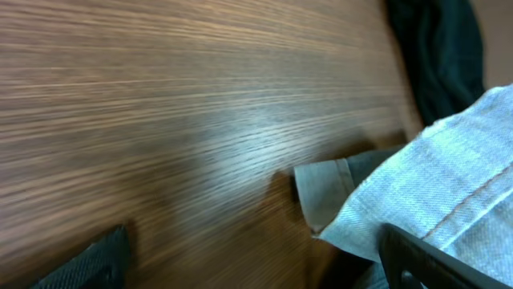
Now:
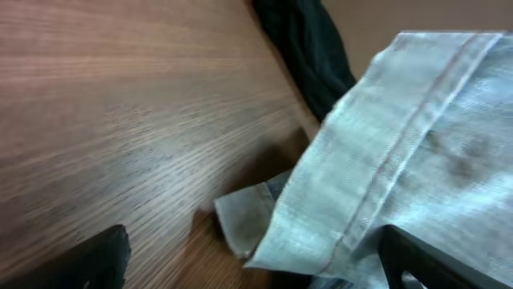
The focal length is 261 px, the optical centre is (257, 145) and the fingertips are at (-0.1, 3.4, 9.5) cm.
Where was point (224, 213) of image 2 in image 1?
[301, 181]
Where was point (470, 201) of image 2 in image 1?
out of view
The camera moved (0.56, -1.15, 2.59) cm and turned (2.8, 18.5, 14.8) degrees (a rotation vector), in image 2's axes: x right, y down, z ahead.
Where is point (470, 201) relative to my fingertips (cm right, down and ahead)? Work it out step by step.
Same point in image 1: out of view, so can't triangulate
Depth by eye ≈ 8.9 cm
Right of the camera = (x − centre x) × depth ÷ focal length = (470 − 257) × 8.9 ÷ 261 = 7.3 cm
Down from the camera = (y − centre y) × depth ÷ focal length = (201 − 145) × 8.9 ÷ 261 = 1.9 cm
From the fingertips = (right, down, depth) − fingertips = (7.3, 1.9, 8.9) − (-0.1, 3.4, 9.5) = (7.4, -1.5, -0.6) cm
Would the fingertips close on that exact spot? no
